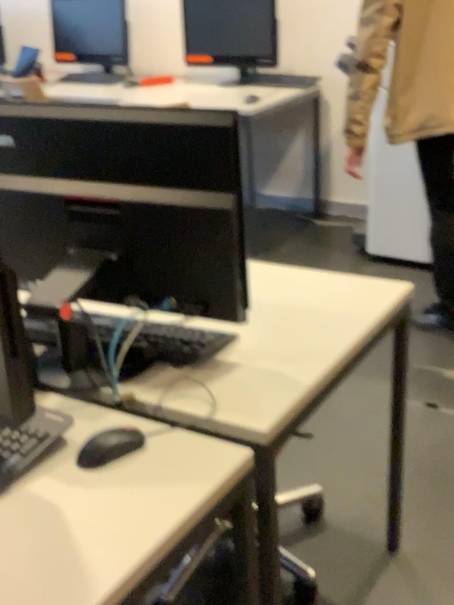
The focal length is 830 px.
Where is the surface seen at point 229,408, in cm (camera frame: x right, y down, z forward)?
(0, 18, 139)

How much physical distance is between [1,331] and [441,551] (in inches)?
55.6

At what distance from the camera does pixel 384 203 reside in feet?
12.8

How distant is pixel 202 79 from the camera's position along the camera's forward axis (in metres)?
4.54

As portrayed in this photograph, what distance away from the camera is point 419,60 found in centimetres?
279

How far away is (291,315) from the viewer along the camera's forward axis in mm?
1711

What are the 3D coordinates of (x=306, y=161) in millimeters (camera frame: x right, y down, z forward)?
(457, -809, 4804)

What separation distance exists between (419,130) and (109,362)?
5.70ft

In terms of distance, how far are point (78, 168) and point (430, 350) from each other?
6.25 feet

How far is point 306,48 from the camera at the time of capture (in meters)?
4.55

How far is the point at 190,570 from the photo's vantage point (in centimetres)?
196

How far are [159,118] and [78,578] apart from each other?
0.78 metres

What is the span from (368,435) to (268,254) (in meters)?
1.86

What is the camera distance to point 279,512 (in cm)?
225

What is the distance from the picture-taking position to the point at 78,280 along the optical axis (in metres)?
1.54

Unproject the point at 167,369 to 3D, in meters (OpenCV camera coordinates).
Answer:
(-0.11, 0.12, 1.53)

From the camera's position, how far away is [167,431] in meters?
1.34
